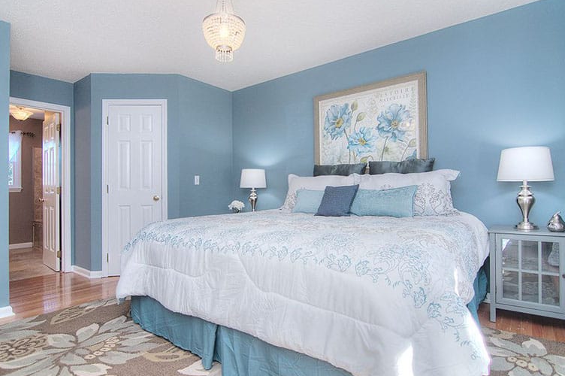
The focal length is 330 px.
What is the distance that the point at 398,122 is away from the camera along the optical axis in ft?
11.0

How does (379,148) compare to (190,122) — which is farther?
(190,122)

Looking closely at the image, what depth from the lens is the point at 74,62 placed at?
12.0 feet

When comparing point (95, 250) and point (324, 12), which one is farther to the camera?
point (95, 250)

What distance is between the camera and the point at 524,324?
98.4 inches

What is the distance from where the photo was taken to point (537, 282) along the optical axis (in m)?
2.41

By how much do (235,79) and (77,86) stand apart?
2.12 m

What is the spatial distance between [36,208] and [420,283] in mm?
7139

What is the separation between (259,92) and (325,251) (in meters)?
3.64

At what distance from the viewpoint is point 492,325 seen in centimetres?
249

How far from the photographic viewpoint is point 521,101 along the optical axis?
9.06 ft

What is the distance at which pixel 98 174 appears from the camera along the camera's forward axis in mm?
4028

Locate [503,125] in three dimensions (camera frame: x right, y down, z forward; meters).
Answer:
(1.86, -0.52, 2.84)

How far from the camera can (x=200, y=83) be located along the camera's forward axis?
178 inches

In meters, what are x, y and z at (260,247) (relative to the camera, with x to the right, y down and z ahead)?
(-0.11, 0.30, 1.67)

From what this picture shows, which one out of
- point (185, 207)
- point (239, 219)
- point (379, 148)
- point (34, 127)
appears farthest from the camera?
point (34, 127)

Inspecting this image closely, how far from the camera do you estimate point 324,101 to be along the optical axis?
393 cm

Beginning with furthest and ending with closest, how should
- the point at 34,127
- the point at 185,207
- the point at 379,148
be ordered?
1. the point at 34,127
2. the point at 185,207
3. the point at 379,148

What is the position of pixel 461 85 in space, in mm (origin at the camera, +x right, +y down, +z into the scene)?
(1622, -932, 3030)

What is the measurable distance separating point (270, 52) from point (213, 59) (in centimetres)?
68

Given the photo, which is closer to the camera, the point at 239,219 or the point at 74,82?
the point at 239,219

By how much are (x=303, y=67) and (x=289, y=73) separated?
28 cm

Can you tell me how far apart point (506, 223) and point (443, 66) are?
1.51 metres
